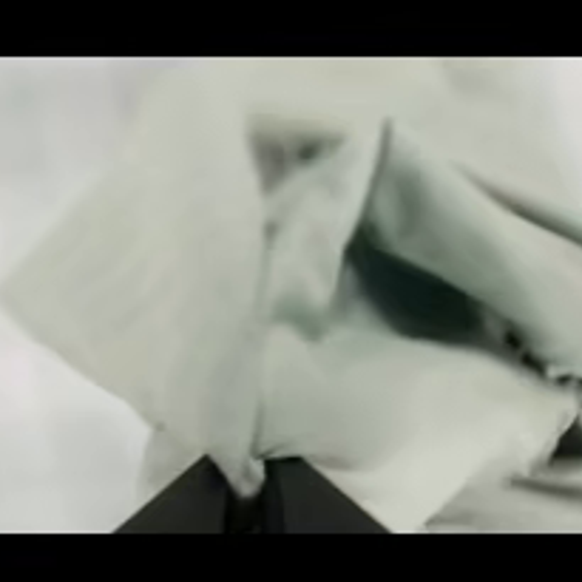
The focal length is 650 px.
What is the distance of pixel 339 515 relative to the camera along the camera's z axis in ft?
0.451

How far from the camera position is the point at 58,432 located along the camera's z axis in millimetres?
367

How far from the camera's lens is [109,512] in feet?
1.203

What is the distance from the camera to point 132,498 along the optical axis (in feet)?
1.200

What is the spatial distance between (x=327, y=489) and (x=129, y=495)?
9.71 inches

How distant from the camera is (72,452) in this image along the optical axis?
367mm

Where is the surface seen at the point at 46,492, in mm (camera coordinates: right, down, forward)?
(-144, 119, 369)

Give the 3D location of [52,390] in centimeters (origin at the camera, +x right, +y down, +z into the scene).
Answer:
(-13.8, 5.7, 36.4)

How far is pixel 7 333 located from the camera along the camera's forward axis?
14.30 inches

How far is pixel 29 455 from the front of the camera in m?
0.369

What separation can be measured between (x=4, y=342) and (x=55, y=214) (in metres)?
0.081

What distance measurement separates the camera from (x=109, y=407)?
1.195 ft

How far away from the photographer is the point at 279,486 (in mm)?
157

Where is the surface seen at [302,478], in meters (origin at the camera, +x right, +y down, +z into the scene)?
(0.003, 0.046, 0.159)
